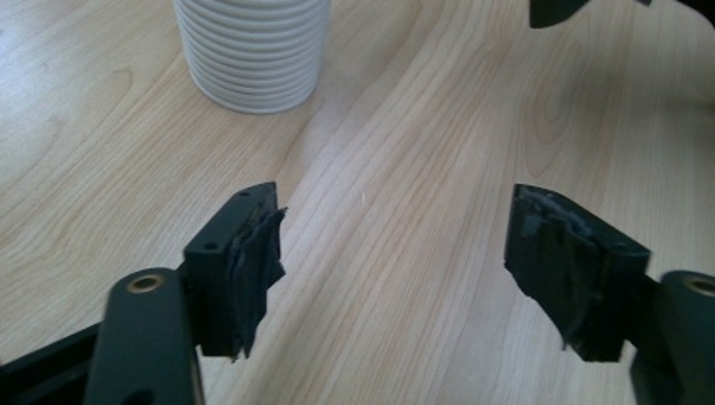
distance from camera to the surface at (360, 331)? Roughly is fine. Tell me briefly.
I'd estimate 157 millimeters.

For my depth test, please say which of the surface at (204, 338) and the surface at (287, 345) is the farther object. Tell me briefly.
The surface at (287, 345) is further.

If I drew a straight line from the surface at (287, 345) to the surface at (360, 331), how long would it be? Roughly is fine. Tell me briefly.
31 millimeters or so.

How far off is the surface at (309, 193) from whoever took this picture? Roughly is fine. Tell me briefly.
182 millimeters from the camera.

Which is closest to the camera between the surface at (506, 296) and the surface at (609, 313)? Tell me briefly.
It looks like the surface at (609, 313) is nearer.

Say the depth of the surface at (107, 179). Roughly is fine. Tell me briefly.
Roughly 165 millimeters from the viewpoint.

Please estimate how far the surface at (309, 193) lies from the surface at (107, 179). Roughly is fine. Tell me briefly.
Somewhere around 91 millimeters.

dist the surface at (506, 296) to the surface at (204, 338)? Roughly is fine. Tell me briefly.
Estimated: 148 millimeters.

